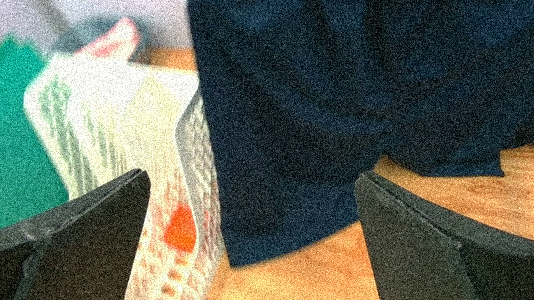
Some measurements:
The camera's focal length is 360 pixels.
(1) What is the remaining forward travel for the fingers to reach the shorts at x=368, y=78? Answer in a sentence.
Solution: Projected onto the approach axis, the distance from the fingertips to the shorts at x=368, y=78 comes to 20.0 cm.
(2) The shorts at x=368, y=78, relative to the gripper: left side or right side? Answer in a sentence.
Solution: Compared with the jaws, the shorts at x=368, y=78 are off to the right.
